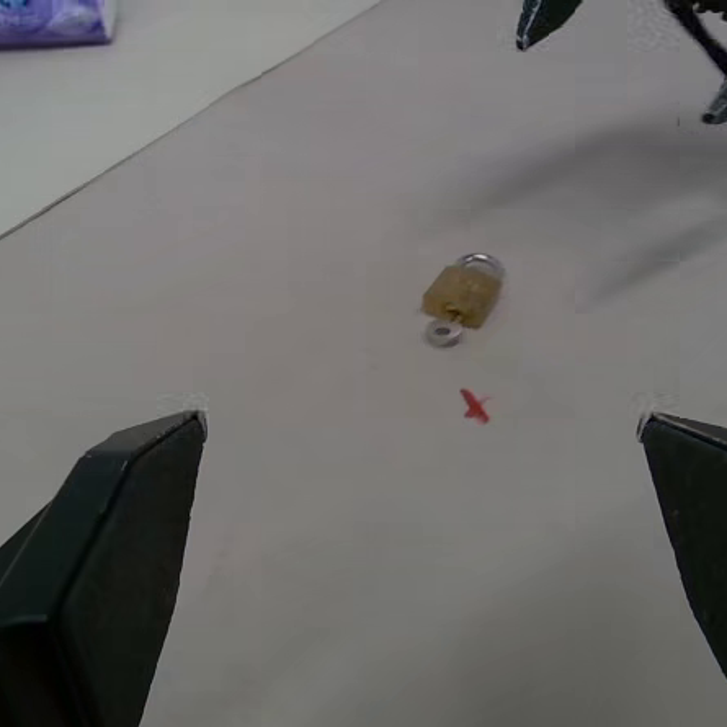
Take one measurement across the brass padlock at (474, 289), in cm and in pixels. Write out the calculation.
Physical size: about 2.6 cm
Endpoints: (435, 279), (496, 296)
Size in the image = sqrt((496 - 435)^2 + (296 - 279)^2) = 63 px
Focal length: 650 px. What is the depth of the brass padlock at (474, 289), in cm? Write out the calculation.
Depth = focal length * physical size / size in the image = 650 * 2.6 / 63 = 26.8 cm
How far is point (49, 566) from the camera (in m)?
0.061
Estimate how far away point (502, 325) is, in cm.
25.5
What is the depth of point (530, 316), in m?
0.258
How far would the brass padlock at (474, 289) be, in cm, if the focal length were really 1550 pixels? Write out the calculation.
Depth = focal length * physical size / size in the image = 1550 * 2.6 / 63 = 64.0 cm
